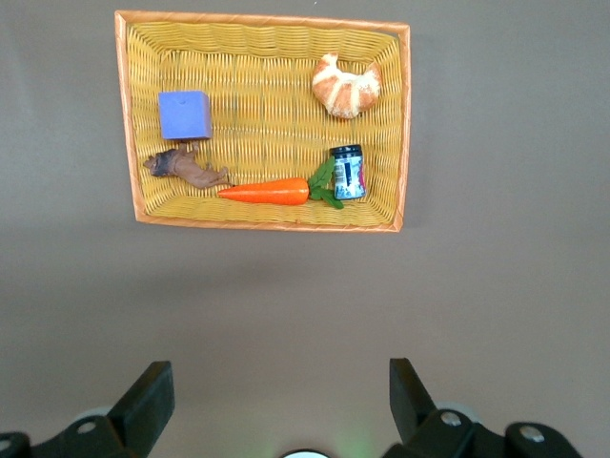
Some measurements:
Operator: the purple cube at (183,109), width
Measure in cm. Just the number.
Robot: 6.6
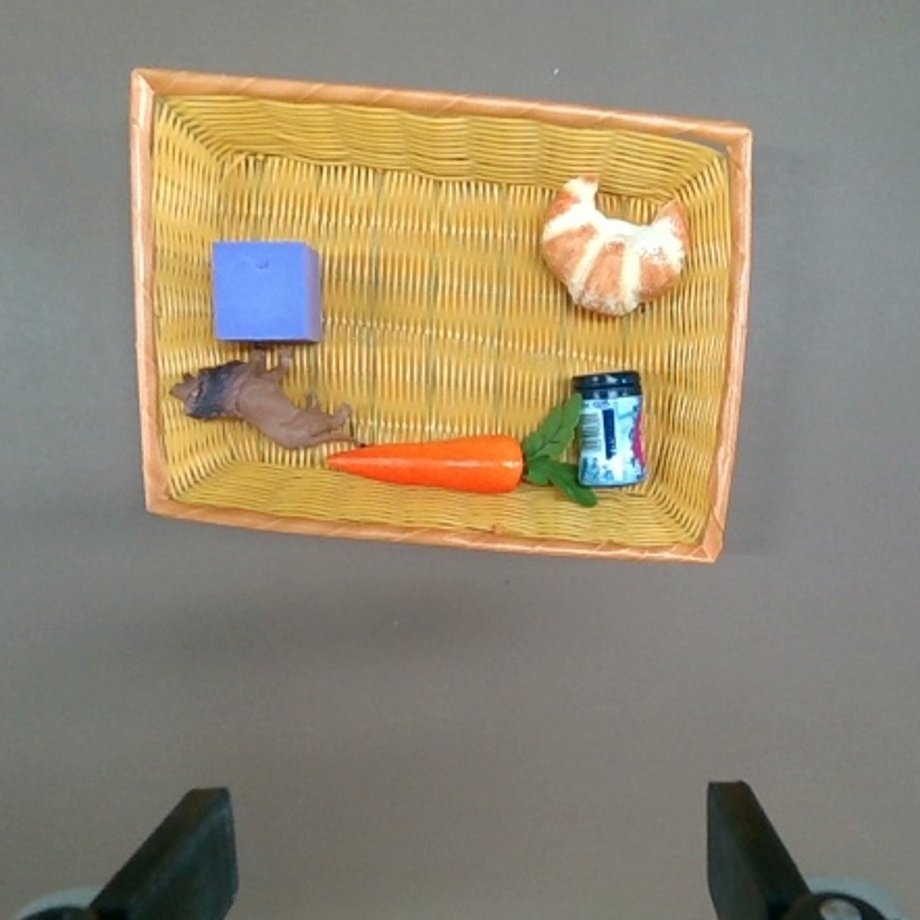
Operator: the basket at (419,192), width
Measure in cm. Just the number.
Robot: 39.5
